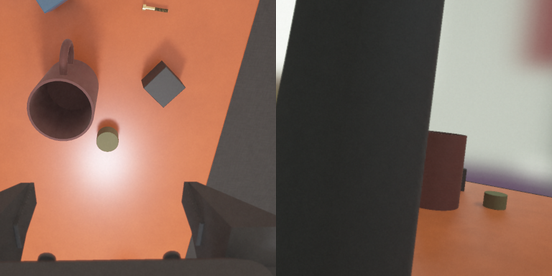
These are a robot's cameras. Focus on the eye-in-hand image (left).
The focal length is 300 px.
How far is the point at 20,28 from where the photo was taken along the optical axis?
1.355 feet

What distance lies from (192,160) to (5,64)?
1.112ft

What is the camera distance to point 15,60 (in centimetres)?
43.2

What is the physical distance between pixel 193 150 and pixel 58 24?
0.294m

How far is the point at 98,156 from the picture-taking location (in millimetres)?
513

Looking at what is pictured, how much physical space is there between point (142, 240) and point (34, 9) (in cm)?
46.0

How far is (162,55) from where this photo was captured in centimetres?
44.4

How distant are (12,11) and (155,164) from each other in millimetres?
326

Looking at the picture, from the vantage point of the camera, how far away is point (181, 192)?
1.832 feet

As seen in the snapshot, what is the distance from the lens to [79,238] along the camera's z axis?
594 millimetres

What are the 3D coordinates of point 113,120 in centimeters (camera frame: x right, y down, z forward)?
(-3.9, -2.9, 48.5)

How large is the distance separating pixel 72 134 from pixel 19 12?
0.186 meters

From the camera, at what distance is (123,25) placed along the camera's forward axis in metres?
0.421

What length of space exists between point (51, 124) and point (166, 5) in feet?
0.745

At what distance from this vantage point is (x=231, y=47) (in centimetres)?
44.6

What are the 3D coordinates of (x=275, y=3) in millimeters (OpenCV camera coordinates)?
(490, -480, 1097)

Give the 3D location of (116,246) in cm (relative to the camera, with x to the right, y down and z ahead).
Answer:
(-4.3, 22.2, 61.0)

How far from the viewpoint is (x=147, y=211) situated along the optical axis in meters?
0.574
